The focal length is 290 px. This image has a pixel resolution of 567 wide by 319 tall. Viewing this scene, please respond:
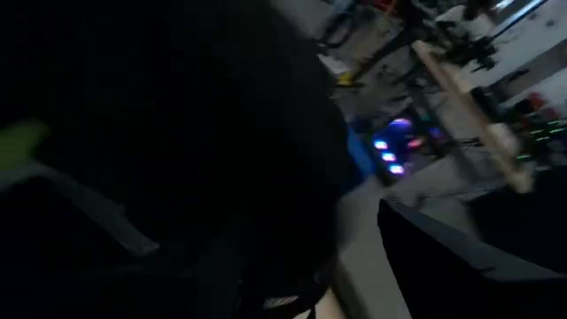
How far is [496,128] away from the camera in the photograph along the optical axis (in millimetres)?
2090

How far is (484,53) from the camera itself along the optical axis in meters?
2.342

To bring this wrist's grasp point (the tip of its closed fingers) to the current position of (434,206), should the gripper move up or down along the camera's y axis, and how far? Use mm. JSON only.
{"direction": "down", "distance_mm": 413}

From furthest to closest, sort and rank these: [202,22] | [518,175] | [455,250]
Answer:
[518,175] > [202,22] > [455,250]

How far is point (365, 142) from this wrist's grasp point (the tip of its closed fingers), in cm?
251.1

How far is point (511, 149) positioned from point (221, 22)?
2528 millimetres

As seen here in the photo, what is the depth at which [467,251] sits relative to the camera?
6.5cm

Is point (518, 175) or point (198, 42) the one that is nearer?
point (198, 42)

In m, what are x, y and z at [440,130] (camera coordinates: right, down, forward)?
(1.246, -0.241, 2.285)

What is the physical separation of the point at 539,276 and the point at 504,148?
2.387 metres

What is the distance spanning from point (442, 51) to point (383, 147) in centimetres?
93.8

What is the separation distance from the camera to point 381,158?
2.463 meters

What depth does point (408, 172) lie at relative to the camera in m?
2.333

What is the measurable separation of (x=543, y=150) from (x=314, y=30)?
2.239 m

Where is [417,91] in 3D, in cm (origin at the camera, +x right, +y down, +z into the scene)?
(121.8, -63.4, 262.3)

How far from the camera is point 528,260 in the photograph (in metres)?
2.587

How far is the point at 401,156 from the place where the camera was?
2.343 metres

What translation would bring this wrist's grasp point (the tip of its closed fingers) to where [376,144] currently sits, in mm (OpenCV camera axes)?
(770, -155, 2350)

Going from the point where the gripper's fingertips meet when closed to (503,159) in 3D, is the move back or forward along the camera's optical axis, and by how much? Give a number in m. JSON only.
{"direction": "forward", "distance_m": 1.681}

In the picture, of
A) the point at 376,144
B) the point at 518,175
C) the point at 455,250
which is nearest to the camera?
the point at 455,250

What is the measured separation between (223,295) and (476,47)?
292.2 cm

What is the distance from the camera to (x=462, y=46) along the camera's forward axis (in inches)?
93.20

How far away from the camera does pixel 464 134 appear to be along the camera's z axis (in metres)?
2.249

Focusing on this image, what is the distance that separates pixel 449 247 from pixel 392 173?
8.250ft

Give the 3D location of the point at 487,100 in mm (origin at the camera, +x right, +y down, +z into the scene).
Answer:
(1531, -455, 2148)

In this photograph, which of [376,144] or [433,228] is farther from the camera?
[376,144]

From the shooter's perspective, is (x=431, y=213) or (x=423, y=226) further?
(x=431, y=213)
